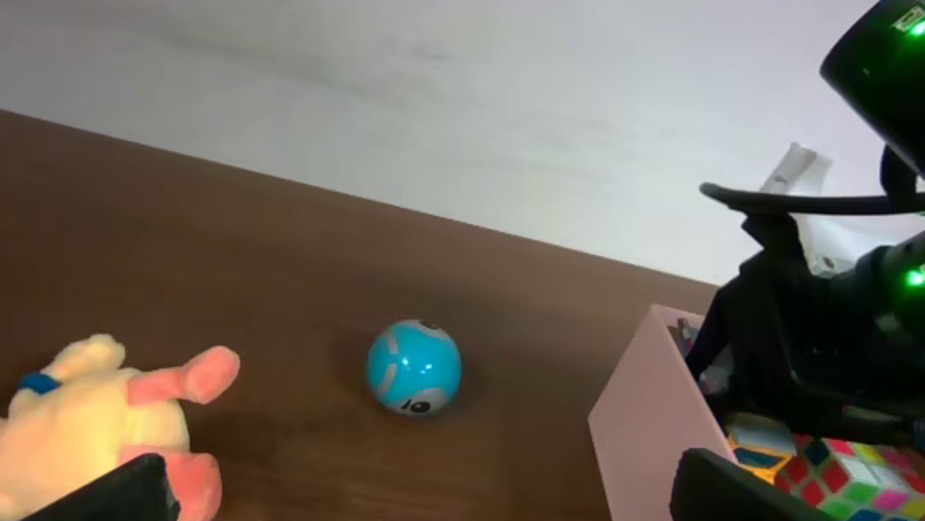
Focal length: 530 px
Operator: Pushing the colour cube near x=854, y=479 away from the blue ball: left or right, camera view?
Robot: right
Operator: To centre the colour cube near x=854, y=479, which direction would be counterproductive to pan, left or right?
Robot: left
